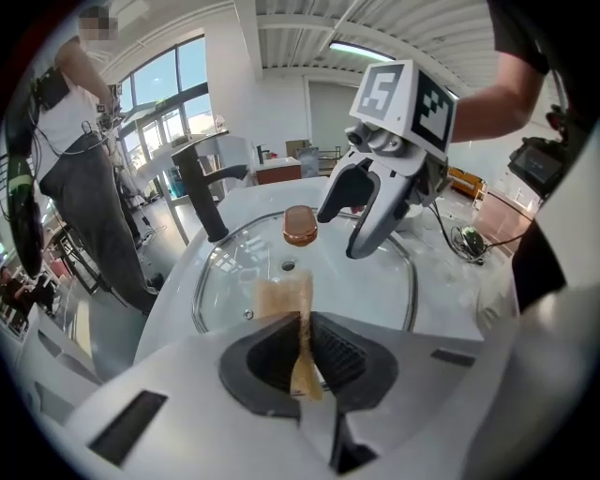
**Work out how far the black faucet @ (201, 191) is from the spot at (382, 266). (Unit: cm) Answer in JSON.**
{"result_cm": 32.0}

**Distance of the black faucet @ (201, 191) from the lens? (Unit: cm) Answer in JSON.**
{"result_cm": 20.9}

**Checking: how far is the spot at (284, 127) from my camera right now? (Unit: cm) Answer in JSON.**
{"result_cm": 296.3}

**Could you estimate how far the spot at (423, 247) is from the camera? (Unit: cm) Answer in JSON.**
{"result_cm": 130.1}

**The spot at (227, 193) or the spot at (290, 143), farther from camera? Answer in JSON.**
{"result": "spot at (290, 143)"}

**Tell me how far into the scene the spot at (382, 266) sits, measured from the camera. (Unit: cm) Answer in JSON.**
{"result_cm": 18.4}

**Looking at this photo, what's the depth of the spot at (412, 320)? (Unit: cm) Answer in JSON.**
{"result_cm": 11.2}

